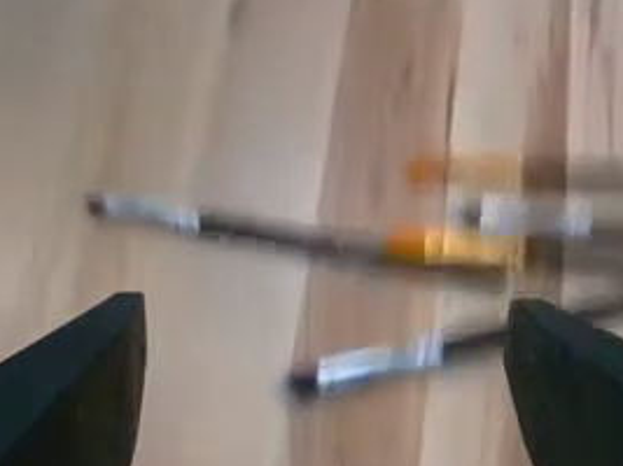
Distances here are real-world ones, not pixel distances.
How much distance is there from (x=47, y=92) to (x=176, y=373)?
0.104 m

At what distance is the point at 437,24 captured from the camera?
29.1 cm

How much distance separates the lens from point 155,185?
0.247 meters

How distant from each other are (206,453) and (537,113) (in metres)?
0.172

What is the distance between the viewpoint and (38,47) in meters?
0.253

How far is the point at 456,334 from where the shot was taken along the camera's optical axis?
254 millimetres

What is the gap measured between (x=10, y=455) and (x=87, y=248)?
0.180 metres

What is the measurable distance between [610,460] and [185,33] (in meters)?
0.221

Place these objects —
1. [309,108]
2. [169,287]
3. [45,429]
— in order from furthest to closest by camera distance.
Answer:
[309,108] > [169,287] > [45,429]

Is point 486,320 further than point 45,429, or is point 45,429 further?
point 486,320

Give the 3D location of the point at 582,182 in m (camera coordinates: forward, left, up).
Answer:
(0.283, -0.099, 0.019)

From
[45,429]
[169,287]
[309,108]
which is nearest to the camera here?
[45,429]

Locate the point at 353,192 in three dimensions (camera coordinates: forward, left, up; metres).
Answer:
(0.262, -0.014, 0.014)

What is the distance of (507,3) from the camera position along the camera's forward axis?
0.301 meters

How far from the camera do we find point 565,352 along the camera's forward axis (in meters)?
0.091

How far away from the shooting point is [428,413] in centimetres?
24.4

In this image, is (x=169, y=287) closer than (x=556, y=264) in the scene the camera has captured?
Yes

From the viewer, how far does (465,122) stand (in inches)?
11.03

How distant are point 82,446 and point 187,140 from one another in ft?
0.602

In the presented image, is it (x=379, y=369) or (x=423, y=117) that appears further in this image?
(x=423, y=117)

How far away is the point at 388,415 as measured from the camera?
0.241 m

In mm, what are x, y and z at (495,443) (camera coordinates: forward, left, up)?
(246, -58, -67)

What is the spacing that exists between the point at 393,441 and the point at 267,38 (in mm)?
146
